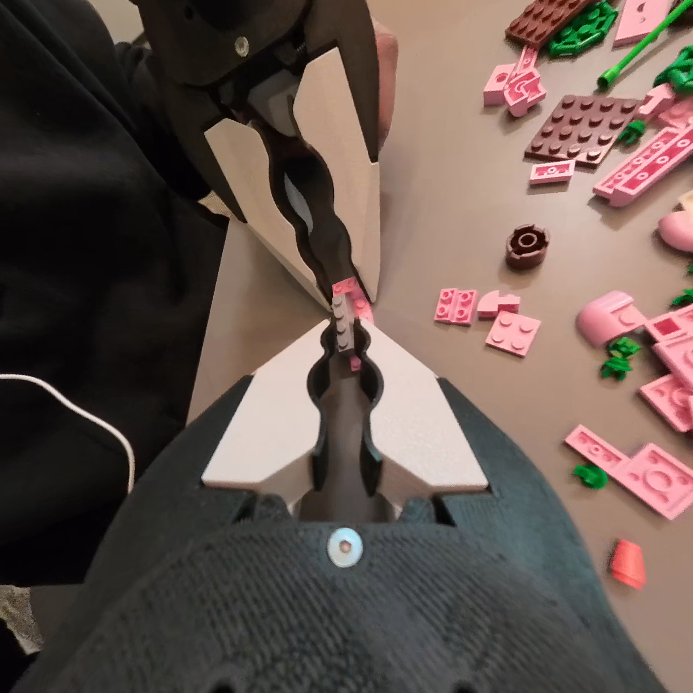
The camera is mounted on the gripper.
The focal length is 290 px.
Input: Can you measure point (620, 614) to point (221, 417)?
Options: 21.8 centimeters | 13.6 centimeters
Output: 13.6 centimeters
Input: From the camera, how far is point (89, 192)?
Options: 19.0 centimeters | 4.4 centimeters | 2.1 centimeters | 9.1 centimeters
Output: 19.0 centimeters
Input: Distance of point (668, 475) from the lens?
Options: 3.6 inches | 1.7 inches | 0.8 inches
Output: 3.6 inches
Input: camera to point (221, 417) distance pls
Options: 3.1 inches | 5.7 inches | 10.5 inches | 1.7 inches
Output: 3.1 inches
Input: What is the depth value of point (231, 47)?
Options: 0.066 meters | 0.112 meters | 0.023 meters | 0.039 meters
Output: 0.112 meters
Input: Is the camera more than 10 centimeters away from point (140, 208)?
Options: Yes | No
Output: Yes
